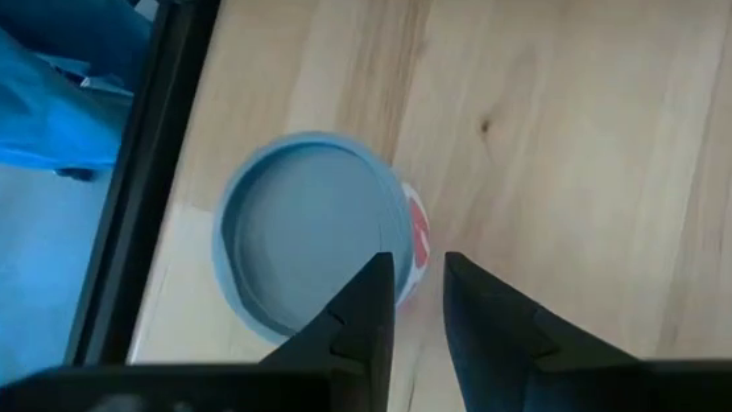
Prompt: Which ways, and how much each, should the gripper shift so its fingertips land on the red-sided can at column 405, row 235 in cm?
Response: left: 0.5cm; up: 0.7cm; forward: 0.7cm

